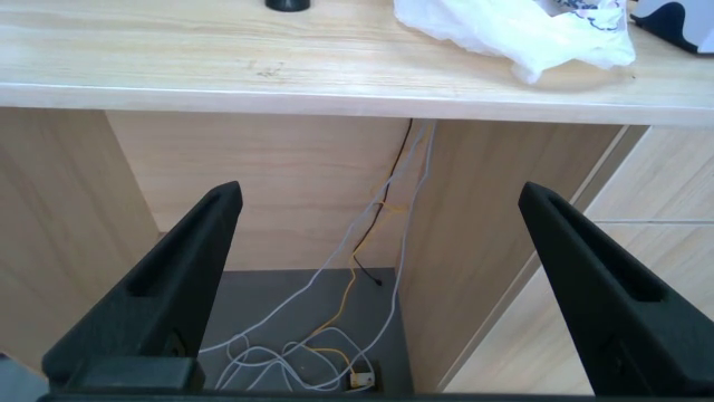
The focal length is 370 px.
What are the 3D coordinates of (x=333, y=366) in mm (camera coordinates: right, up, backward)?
(-67, -466, -1091)

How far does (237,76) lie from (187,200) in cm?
84.8

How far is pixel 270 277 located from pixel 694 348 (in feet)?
4.085

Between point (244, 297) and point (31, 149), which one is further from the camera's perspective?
point (244, 297)

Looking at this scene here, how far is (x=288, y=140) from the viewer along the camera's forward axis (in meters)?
0.901

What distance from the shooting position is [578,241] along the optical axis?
103 mm

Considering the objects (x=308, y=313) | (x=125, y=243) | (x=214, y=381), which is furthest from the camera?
(x=308, y=313)

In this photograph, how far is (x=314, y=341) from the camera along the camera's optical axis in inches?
44.54

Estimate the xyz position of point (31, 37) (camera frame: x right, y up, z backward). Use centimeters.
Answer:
(-24.3, 12.8, -28.0)

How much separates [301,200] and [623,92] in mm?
831

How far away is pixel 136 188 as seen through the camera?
3.097ft

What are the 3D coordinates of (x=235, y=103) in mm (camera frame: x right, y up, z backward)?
(-77, 67, -239)

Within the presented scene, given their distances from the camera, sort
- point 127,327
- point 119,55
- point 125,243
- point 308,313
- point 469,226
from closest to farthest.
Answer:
point 127,327 → point 119,55 → point 469,226 → point 125,243 → point 308,313

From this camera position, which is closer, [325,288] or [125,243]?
[125,243]

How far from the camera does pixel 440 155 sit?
0.842 meters

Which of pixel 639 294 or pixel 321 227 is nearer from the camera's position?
pixel 639 294

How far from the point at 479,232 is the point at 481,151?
144 mm

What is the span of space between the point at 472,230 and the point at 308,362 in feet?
2.223

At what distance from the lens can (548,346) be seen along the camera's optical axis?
2.278 feet

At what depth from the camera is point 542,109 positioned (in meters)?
0.281

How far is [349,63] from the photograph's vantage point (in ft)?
0.985

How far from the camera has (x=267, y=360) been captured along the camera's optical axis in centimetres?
109.0

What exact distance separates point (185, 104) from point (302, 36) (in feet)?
0.483
